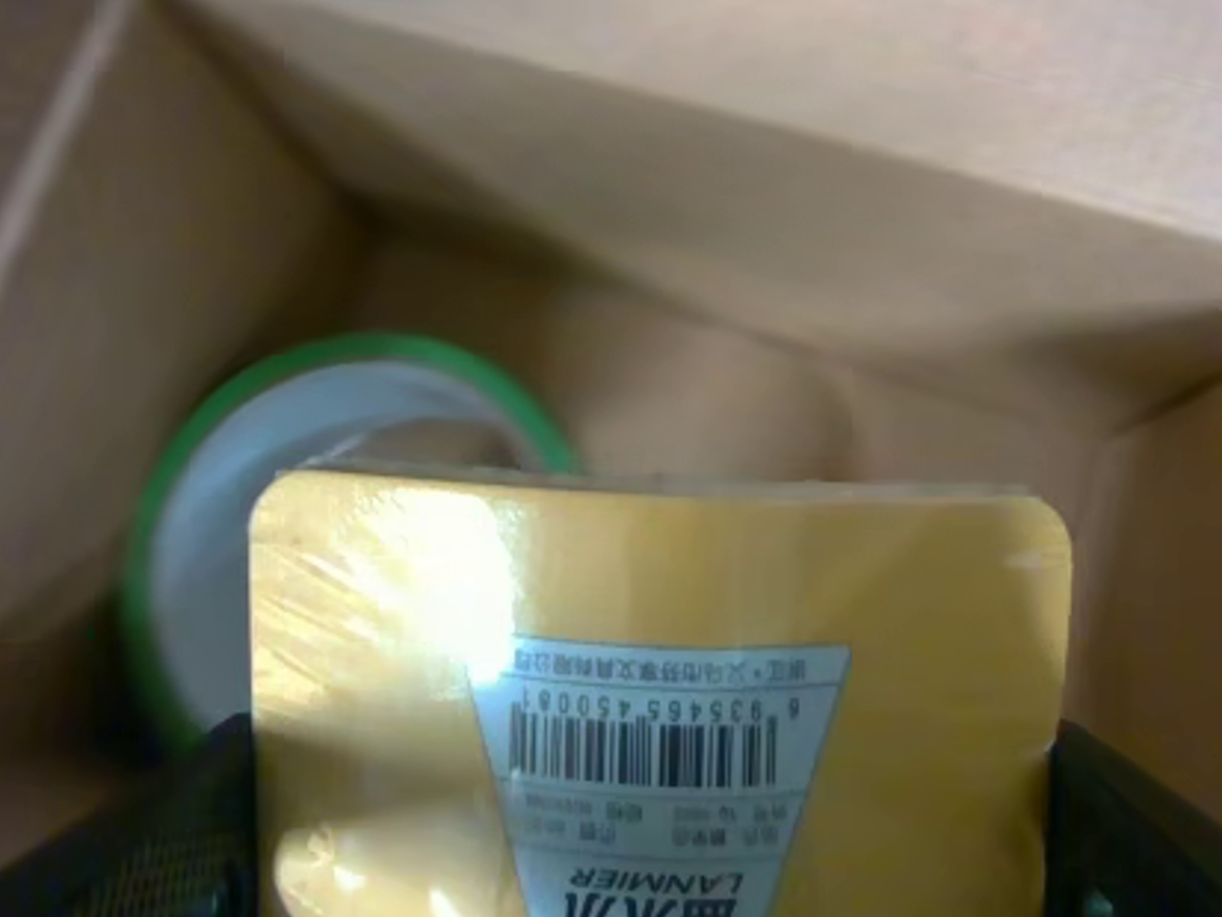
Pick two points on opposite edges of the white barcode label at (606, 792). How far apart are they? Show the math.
Real span ~ 2.4 cm
Edge pixels: (498, 790), (802, 798)
Apparent span = sqrt((802 - 498)**2 + (798 - 790)**2) = 304 px
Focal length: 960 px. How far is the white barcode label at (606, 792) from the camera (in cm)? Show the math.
Depth = focal length * real span / apparent span = 960 * 2.4 / 304 = 7.6 cm
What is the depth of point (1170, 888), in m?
0.067
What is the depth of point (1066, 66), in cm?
12.1
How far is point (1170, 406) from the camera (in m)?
0.180
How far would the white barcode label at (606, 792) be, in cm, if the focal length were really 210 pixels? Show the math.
Depth = focal length * real span / apparent span = 210 * 2.4 / 304 = 1.7 cm
